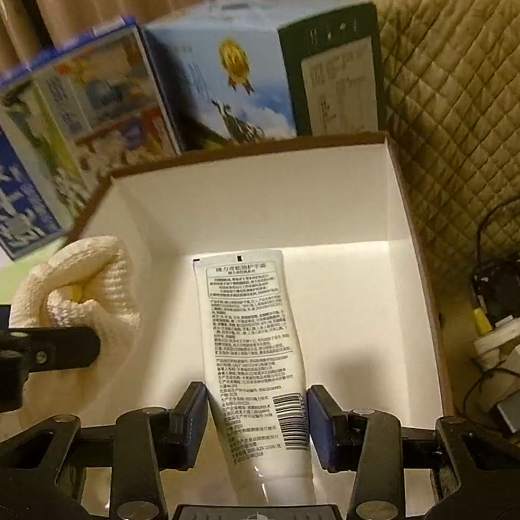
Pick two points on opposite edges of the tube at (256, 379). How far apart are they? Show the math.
True size ~ 3.6 cm
Endpoints: (207, 384), (305, 375)
Size in the image = sqrt((305 - 207)**2 + (384 - 375)**2) = 98 px
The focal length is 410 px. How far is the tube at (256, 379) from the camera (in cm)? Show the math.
Distance from the camera = focal length * true size / size in the image = 410 * 3.6 / 98 = 15.1 cm
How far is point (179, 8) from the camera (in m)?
1.11
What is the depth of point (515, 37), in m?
0.38
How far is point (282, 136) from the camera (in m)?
0.36
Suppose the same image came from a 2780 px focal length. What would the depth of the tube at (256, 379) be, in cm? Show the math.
Distance from the camera = focal length * true size / size in the image = 2780 * 3.6 / 98 = 102.1 cm
